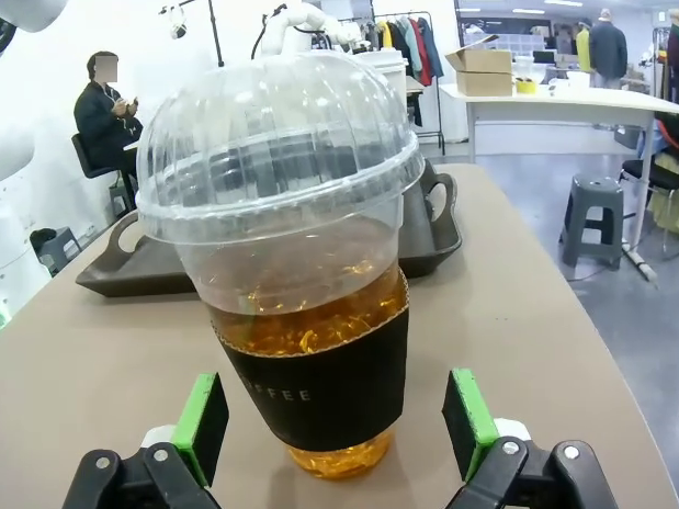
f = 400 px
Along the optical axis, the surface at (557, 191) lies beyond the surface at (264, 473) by 254.6 cm.
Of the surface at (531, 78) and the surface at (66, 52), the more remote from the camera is the surface at (66, 52).
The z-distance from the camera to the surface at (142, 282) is 34.3 cm.
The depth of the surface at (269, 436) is 20.2 cm.
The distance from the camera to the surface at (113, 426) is 21.5 cm.
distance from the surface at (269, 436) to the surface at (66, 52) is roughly 357.4 cm
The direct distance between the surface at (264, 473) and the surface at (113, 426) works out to 11.6 cm.
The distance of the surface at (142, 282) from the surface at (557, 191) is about 306.8 cm.
